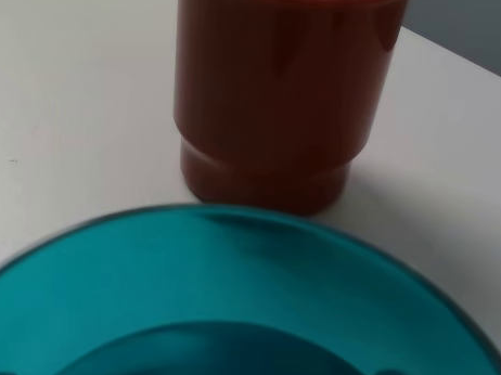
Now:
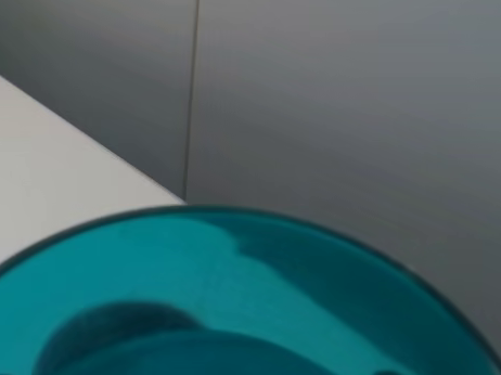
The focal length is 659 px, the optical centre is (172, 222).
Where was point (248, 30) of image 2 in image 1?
out of view
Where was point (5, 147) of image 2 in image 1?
out of view
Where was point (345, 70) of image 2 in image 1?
out of view
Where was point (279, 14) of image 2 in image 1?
out of view
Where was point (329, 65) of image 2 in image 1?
out of view
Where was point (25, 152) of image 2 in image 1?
out of view
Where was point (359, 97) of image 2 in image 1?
out of view
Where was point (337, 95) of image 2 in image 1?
out of view
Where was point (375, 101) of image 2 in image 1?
out of view
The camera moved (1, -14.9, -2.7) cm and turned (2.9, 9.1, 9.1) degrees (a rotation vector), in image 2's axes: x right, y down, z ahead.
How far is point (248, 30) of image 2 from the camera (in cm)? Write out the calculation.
In image 1: out of view, so can't triangulate
Depth ≈ 56.0 cm
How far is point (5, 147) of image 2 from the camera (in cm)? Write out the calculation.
In image 1: out of view, so can't triangulate
Depth ≈ 57.3 cm
